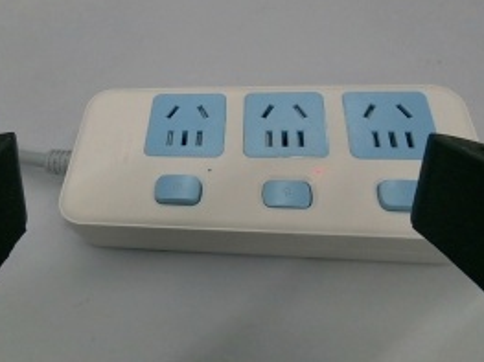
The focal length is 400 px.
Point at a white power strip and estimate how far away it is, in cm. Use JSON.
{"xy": [264, 173], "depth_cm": 15.7}
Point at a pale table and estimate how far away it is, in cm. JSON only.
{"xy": [352, 4], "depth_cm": 24.5}
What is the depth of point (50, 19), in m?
0.280
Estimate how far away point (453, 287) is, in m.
0.152
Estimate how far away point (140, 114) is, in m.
0.183
